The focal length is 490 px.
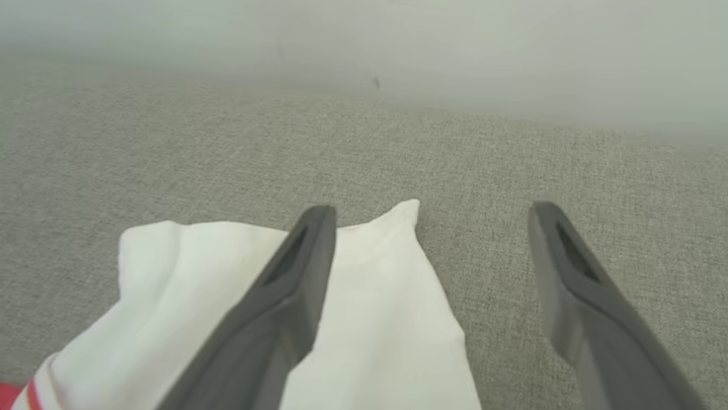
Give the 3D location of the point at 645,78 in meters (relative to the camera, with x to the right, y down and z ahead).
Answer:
(0.210, -0.096, 0.334)

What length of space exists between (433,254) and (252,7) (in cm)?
32.5

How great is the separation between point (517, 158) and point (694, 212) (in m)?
0.084

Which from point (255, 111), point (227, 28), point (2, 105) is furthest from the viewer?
point (227, 28)

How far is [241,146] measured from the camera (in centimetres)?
27.0

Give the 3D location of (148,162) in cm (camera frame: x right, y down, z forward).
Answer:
(-10.8, -2.2, 27.1)

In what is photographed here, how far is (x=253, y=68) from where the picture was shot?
18.88 inches

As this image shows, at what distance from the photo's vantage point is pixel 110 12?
499 mm

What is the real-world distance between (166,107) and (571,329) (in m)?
0.290

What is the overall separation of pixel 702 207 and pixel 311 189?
0.582ft

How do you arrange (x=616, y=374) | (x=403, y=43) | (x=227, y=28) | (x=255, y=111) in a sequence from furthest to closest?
(x=227, y=28) → (x=403, y=43) → (x=255, y=111) → (x=616, y=374)

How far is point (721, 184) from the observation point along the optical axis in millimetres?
199

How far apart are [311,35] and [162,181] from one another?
224 millimetres

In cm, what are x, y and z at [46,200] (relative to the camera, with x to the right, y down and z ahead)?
(-15.0, -0.2, 25.9)

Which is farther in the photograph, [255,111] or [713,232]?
[255,111]

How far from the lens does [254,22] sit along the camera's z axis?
442 mm

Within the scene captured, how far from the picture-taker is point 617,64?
1.101ft

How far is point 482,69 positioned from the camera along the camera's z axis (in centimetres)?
38.5

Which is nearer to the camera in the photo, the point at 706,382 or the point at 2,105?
the point at 706,382

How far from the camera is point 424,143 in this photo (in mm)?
251

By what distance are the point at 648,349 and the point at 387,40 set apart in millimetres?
371

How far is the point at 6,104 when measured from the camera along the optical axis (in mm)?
340
